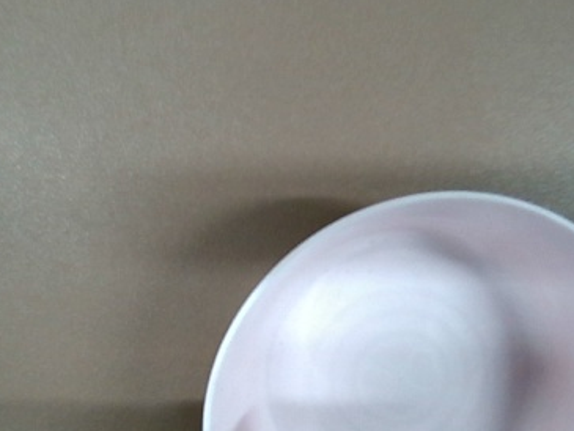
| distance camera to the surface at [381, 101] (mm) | 191 |
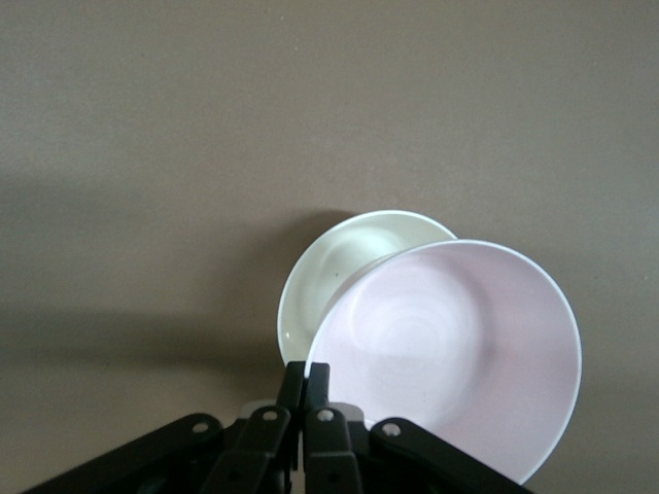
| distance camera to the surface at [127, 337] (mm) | 224 |
